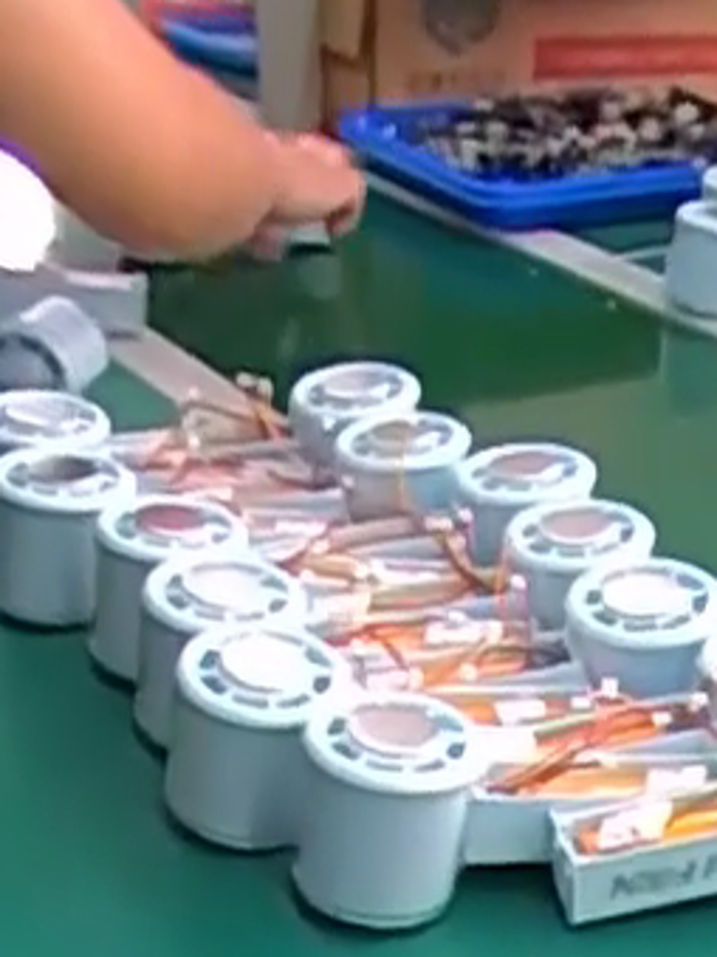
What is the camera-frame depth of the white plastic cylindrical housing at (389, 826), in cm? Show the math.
Edges: (389, 692), (389, 931)
Physical size across the view ≈ 7.8 cm
Apparent size = 931 - 692 = 239 px
Focal length ≈ 1860 px
Distance = focal length * physical size / apparent size = 1860 * 7.8 / 239 = 60.7 cm
